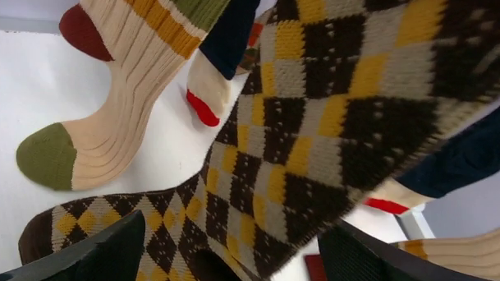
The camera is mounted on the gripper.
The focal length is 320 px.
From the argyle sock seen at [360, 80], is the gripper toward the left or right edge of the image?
left
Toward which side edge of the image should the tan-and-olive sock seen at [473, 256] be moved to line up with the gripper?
left
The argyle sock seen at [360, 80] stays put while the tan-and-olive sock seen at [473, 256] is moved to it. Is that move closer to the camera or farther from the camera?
closer
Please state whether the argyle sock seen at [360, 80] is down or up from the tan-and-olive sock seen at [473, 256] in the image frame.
up
